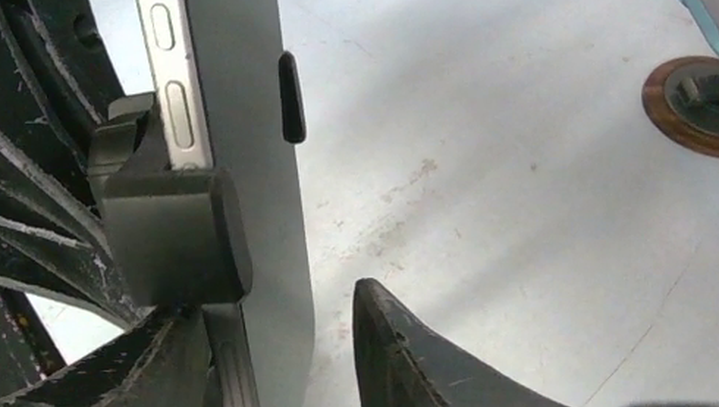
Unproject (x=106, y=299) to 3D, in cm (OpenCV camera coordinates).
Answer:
(-6.8, 2.6, 16.2)

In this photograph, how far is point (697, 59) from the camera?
1.656 ft

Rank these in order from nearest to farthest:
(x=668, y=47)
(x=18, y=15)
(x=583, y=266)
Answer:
1. (x=18, y=15)
2. (x=583, y=266)
3. (x=668, y=47)

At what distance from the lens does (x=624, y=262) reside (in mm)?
411

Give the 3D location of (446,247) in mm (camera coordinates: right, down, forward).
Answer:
(54, 28, 412)

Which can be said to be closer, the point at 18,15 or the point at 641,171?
the point at 18,15

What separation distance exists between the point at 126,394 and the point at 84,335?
12.81 inches

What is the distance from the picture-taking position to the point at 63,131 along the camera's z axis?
0.470 feet

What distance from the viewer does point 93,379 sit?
3.27 inches

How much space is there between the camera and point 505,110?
1.570 ft

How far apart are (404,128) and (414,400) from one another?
0.39m

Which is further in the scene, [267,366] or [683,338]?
[683,338]

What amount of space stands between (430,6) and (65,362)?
395mm

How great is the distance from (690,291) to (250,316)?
35.3cm

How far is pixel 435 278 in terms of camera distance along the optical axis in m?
0.40

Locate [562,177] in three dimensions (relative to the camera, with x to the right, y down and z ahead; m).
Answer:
(0.135, -0.018, 0.447)

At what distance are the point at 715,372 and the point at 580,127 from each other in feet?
0.60

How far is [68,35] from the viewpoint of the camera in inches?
5.68

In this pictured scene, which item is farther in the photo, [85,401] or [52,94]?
[52,94]

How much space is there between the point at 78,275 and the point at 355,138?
0.31 metres

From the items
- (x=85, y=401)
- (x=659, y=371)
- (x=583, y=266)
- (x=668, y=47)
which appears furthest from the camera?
(x=668, y=47)

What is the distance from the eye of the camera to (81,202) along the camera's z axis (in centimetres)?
14.1

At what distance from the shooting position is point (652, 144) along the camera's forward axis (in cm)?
46.6
